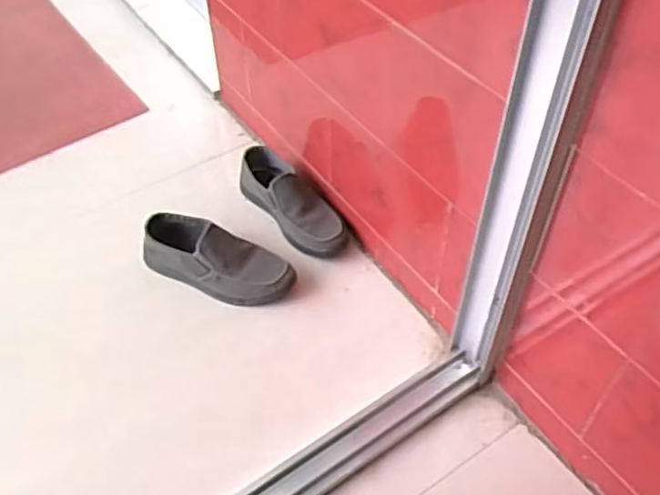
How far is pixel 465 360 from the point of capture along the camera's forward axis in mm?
1017

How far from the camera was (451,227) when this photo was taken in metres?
0.932

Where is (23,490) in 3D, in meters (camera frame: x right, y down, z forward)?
(-0.410, 0.325, 0.874)

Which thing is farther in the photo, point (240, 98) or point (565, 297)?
point (240, 98)

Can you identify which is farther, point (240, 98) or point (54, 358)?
point (240, 98)

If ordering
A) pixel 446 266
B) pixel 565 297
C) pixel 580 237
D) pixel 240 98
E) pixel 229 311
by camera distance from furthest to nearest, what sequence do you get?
pixel 240 98, pixel 229 311, pixel 446 266, pixel 565 297, pixel 580 237

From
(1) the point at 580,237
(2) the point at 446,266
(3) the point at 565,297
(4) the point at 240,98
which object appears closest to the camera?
(1) the point at 580,237

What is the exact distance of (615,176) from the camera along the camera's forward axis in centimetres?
63.9

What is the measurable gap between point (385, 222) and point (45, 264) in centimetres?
62.7

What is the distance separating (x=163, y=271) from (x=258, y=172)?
10.03 inches

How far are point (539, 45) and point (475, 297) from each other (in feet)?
1.321

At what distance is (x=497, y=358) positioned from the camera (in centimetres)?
96.9

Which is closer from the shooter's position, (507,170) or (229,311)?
(507,170)

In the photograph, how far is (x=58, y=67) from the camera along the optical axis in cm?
157.8

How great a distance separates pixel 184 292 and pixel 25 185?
450mm

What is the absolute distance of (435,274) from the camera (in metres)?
1.024

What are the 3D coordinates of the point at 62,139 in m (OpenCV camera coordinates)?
(-0.565, -0.228, 1.380)

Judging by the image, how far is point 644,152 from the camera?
1.981ft

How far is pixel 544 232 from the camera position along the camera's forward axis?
29.34 inches

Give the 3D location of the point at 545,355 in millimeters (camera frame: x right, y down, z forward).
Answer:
(292, 146, 886)

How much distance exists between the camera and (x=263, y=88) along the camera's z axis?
126.7cm

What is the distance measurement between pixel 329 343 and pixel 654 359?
52.1 cm

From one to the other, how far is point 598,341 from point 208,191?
789 mm
